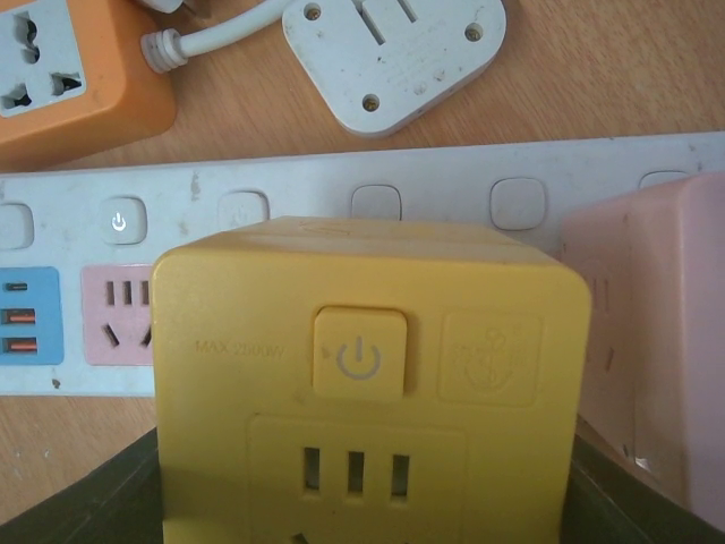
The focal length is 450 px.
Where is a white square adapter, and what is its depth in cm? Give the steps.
Position in the image: (381, 59)
Endpoints: (305, 68), (485, 68)
Apparent span = 485 − 305 = 180 px
Real span ≈ 6.0 cm
Distance from the camera = focal length × real span ÷ apparent span = 450 × 6.0 ÷ 180 = 15.0 cm
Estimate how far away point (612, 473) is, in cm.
6.2
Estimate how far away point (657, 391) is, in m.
0.079
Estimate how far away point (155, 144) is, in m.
0.176
